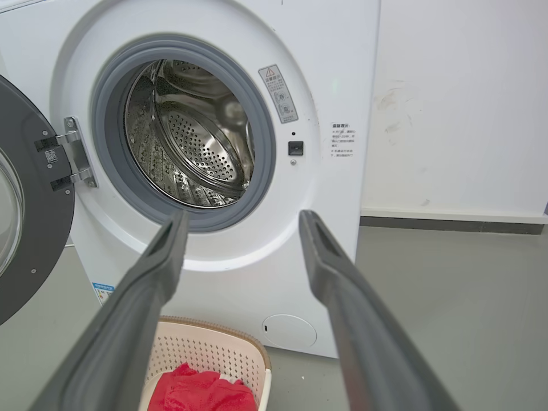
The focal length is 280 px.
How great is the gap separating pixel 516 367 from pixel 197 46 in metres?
0.886

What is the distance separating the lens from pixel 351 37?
13.73 inches

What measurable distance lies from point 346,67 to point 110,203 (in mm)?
506

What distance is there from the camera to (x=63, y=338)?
27.48 inches

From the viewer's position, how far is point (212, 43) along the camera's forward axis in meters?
0.386

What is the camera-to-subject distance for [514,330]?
2.373 ft

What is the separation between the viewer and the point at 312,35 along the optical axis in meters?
0.353

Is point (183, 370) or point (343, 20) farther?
point (183, 370)

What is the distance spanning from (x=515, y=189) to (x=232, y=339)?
3.389 feet

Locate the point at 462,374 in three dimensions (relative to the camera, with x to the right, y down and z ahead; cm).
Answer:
(39.7, 35.8, 63.2)

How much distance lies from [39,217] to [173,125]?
50.3 cm

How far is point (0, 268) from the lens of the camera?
1.315ft

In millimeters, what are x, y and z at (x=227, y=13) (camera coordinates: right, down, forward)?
(-62, -255, 364)

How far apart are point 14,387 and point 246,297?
59.8 centimetres

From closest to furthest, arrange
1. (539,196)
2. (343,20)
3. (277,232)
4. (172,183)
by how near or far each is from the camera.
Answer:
(343,20), (277,232), (172,183), (539,196)

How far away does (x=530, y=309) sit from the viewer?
776 mm

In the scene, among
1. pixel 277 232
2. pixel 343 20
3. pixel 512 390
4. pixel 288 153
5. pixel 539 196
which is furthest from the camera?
pixel 539 196

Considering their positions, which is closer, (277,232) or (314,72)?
(314,72)

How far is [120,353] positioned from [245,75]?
1.348 feet

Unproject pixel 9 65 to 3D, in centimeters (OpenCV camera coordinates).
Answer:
(-46.1, -24.6, 42.5)

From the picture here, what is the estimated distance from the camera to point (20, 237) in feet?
1.375

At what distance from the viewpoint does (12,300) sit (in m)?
0.426

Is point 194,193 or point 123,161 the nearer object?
point 123,161
